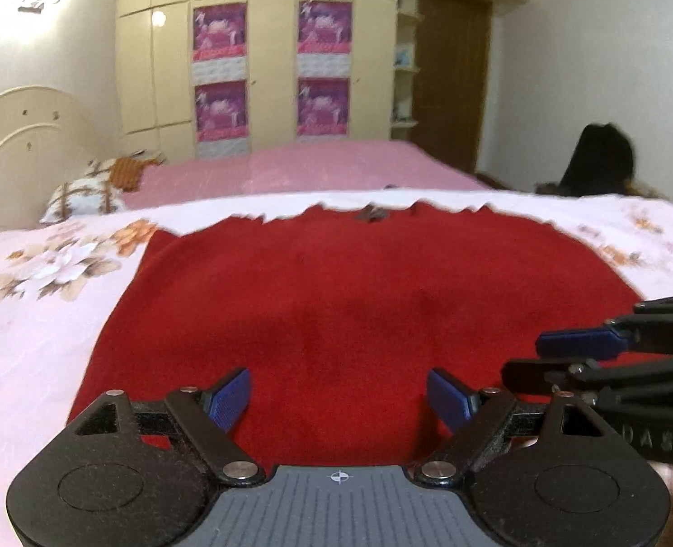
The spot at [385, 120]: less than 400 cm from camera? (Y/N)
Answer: Y
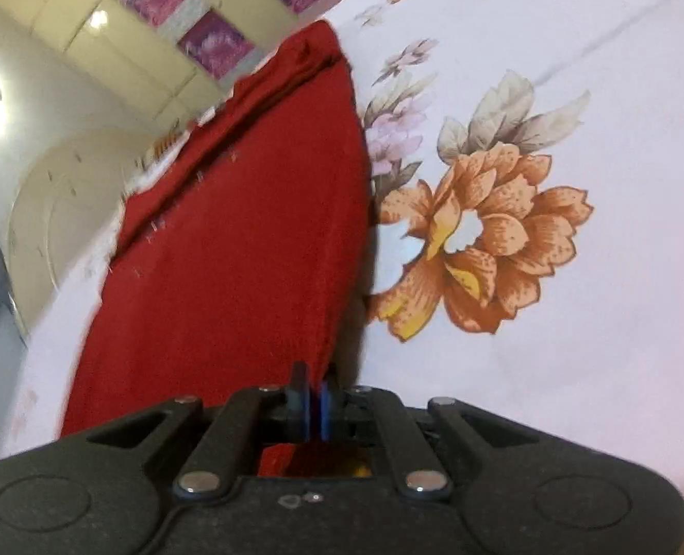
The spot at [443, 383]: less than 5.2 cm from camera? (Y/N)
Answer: N
